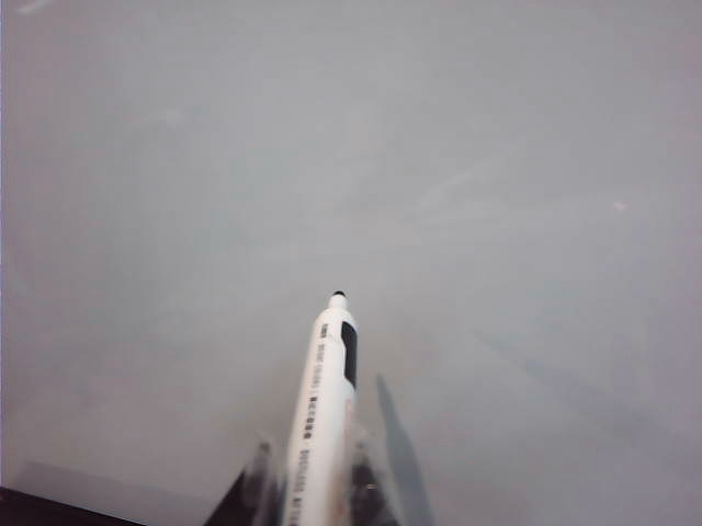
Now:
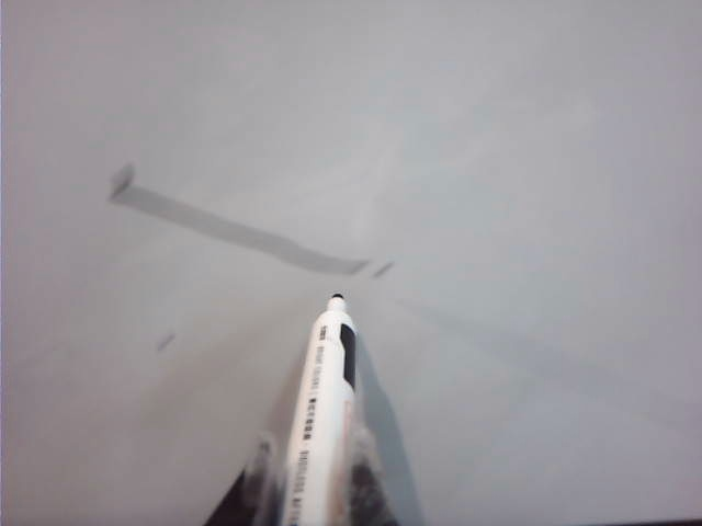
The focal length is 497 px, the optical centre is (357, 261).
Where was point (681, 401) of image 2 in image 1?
out of view
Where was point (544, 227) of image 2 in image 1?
out of view
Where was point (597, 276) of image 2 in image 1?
out of view
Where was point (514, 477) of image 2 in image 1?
out of view
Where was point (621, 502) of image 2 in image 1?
out of view
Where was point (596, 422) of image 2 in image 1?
out of view
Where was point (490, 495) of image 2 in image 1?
out of view
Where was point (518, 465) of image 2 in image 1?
out of view
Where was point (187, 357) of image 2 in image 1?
hidden
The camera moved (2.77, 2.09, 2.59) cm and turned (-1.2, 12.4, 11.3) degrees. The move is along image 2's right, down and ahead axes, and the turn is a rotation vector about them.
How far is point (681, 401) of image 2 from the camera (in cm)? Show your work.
In image 1: out of view, so can't triangulate
Depth: about 20.6 cm
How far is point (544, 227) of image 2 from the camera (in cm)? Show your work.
In image 1: out of view, so can't triangulate
Depth: about 18.1 cm
